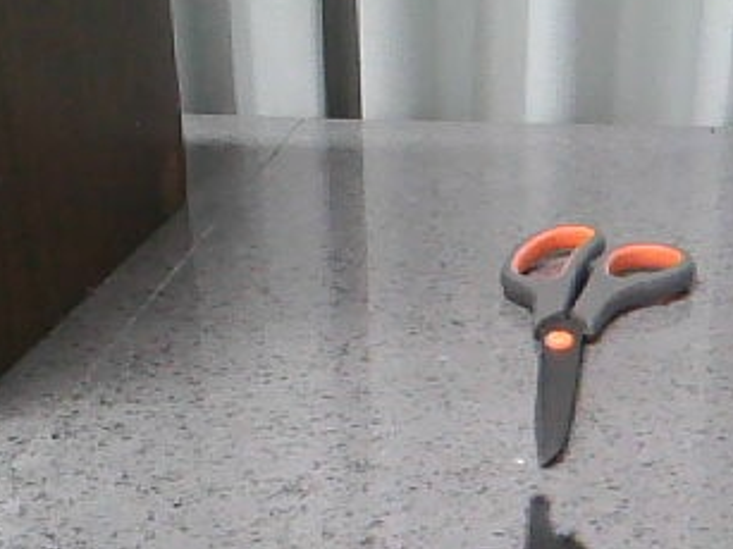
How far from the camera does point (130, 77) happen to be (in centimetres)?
52.1

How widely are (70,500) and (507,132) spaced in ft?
1.55

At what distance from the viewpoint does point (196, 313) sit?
1.509ft

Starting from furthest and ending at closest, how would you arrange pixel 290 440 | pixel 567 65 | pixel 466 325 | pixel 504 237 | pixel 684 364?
pixel 567 65 > pixel 504 237 > pixel 466 325 > pixel 684 364 > pixel 290 440

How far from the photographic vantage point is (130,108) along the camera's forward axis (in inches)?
20.42

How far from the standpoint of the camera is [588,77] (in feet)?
2.48

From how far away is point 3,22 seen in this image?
406 millimetres

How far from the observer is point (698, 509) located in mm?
314

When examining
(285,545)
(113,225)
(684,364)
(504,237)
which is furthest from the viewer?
(504,237)

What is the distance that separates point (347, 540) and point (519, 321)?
163mm

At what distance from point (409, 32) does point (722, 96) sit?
205 mm

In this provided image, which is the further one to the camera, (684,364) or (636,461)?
(684,364)

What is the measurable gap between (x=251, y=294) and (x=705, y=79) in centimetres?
39.3

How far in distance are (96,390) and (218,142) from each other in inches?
13.66

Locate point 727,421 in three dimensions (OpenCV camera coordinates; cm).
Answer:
(11.4, 4.7, 36.3)

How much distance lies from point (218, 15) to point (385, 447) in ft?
1.62

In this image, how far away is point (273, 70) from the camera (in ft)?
2.60

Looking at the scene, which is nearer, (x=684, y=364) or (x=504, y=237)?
(x=684, y=364)

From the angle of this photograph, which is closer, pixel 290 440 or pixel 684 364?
pixel 290 440

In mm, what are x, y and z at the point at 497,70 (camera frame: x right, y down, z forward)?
(85, -133, 765)

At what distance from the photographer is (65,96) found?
1.492 feet

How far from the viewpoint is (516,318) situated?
1.480ft

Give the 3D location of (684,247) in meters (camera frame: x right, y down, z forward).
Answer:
(0.146, -0.013, 0.528)
